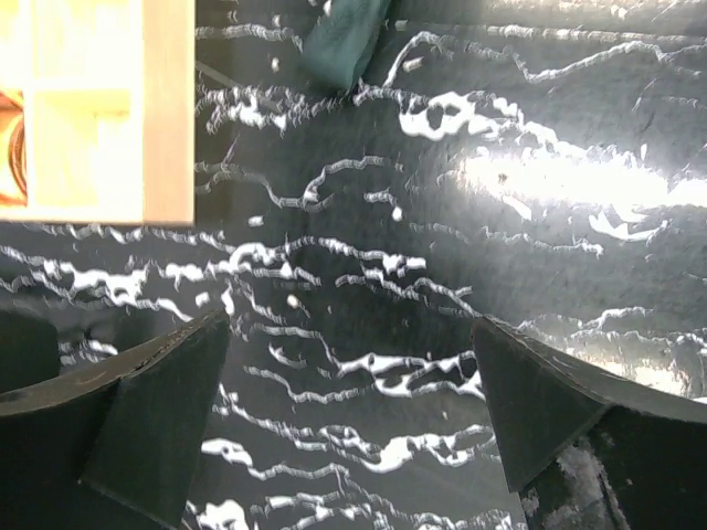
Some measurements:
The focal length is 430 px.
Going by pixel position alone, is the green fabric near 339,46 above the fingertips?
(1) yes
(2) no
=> 1
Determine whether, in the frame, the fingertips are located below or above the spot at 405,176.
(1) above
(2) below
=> 2
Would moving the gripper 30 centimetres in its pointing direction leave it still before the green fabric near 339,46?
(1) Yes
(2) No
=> 2
